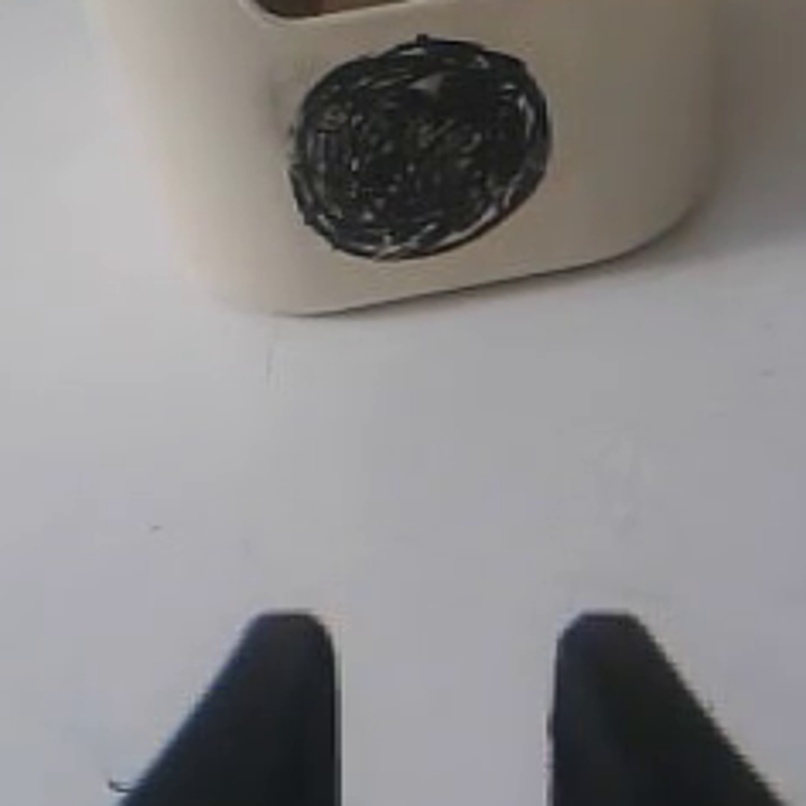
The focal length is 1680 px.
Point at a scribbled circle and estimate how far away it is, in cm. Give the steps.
Position in the image: (421, 138)
Opposite edges: (293, 191), (543, 108)
Apparent size = √((543 − 293)² + (191 − 108)²) = 263 px
Actual size ≈ 7.2 cm
Distance from the camera = focal length × actual size / apparent size = 1680 × 7.2 / 263 = 46.0 cm
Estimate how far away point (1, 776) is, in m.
0.366
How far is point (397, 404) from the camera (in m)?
0.455
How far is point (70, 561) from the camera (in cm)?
42.1
